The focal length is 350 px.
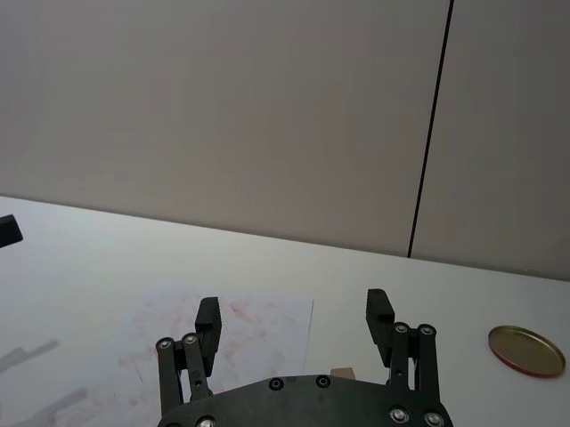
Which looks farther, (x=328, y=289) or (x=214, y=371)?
(x=328, y=289)

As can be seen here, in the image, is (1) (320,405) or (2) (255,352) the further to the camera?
(2) (255,352)

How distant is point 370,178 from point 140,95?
377mm

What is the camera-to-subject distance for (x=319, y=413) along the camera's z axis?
90 millimetres

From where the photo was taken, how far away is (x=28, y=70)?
58.3cm

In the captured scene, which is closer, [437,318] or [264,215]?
[437,318]

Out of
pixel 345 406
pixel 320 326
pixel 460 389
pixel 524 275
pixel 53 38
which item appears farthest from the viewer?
pixel 53 38

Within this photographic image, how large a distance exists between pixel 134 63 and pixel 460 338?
57.6cm

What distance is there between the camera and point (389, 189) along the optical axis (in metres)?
0.496

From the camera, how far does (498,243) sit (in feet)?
1.580

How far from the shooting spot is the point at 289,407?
0.092 metres

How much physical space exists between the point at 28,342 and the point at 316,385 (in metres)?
0.393

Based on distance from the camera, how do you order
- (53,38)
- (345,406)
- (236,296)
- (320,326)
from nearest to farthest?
(345,406), (320,326), (236,296), (53,38)

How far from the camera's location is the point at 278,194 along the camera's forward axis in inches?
21.64

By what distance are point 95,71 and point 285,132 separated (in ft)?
1.056

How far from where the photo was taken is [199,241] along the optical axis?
564 mm

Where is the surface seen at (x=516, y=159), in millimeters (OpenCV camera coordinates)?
(290, -68, 434)

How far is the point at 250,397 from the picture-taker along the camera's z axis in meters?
0.096

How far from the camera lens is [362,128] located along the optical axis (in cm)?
47.4

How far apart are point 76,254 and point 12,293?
9.5 centimetres

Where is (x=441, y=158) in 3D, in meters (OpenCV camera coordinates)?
(0.208, -0.073, 0.460)

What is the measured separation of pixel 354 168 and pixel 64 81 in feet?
1.615

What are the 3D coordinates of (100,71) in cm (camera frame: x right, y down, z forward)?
(-28.9, -22.5, 54.8)
